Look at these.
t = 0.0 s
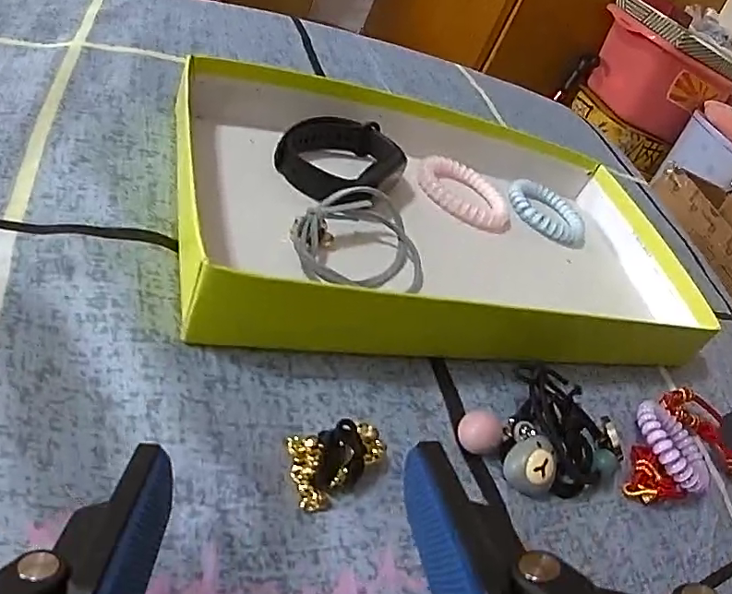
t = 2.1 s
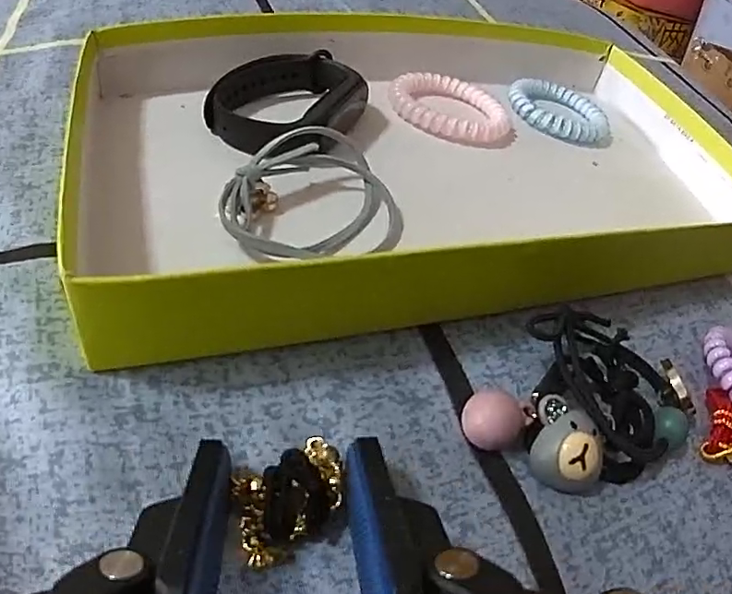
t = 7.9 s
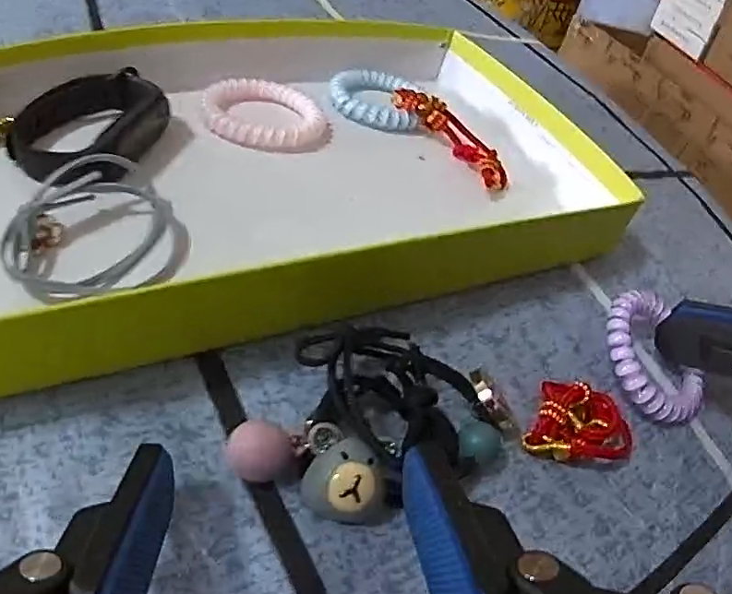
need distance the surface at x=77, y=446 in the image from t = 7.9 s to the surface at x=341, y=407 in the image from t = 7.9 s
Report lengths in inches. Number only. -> 2.6
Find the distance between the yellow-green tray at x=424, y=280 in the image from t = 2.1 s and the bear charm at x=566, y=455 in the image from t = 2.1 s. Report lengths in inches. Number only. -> 2.2
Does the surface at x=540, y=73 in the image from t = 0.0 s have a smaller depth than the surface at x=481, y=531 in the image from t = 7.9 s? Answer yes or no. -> no
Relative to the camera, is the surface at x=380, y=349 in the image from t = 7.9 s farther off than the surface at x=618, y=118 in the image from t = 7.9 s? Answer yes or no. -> no
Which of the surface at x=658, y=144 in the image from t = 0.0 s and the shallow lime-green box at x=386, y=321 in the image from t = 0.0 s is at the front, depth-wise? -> shallow lime-green box at x=386, y=321 in the image from t = 0.0 s
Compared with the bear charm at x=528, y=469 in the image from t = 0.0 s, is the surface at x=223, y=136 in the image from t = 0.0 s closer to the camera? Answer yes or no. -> no
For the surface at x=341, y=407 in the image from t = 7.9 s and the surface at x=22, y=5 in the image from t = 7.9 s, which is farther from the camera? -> surface at x=22, y=5 in the image from t = 7.9 s
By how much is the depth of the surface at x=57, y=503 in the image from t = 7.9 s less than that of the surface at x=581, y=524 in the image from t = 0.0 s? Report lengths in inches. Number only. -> 2.8
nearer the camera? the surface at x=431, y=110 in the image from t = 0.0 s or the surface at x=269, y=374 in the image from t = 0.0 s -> surface at x=269, y=374 in the image from t = 0.0 s
